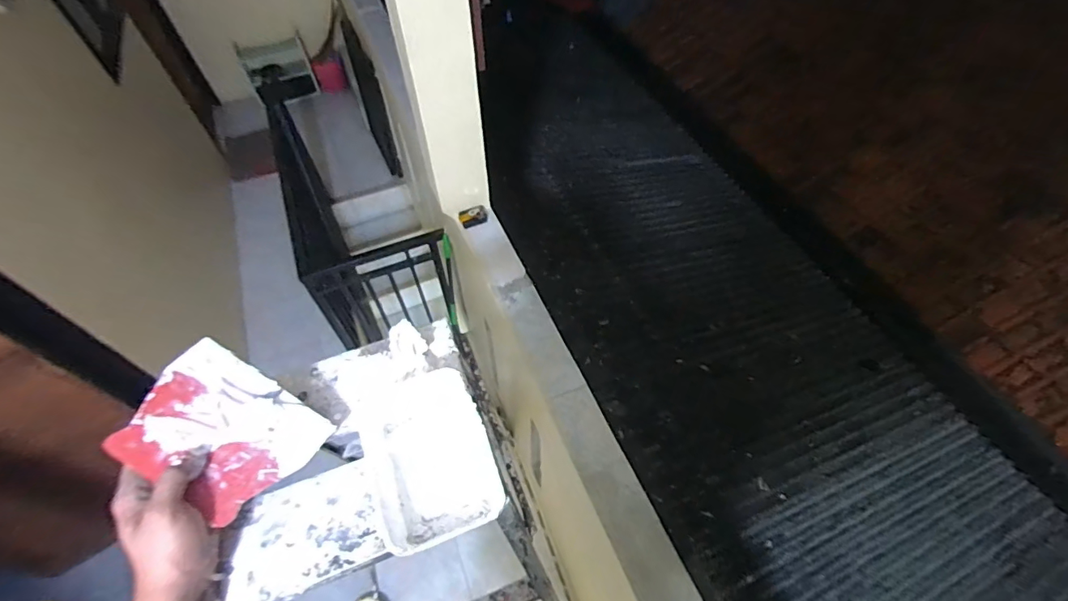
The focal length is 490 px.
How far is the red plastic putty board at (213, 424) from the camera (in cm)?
50.8
